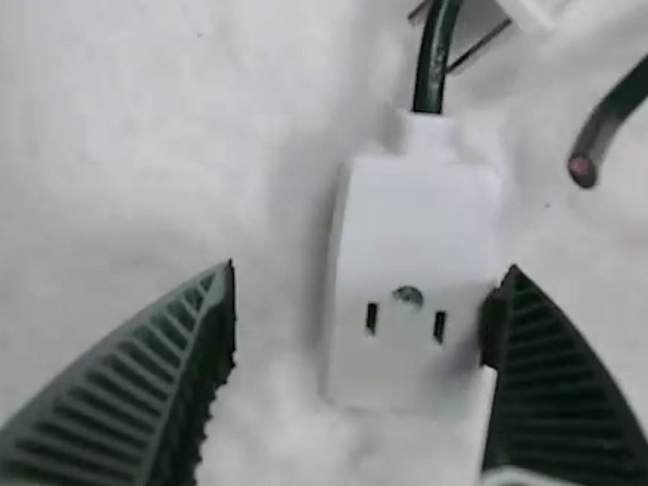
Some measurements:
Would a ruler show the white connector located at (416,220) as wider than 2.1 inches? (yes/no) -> No
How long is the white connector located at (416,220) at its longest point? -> 2.3 inches
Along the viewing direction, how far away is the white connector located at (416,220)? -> 4.9 inches
